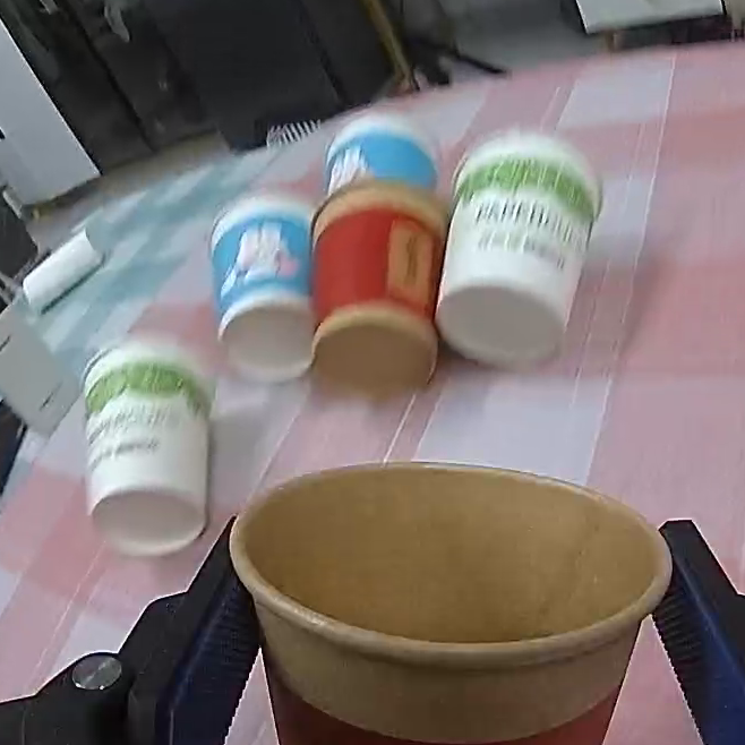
How long is the white-green cup at pixel 527,190 at its longest point in centimetres? Digits only. Answer: 10.7
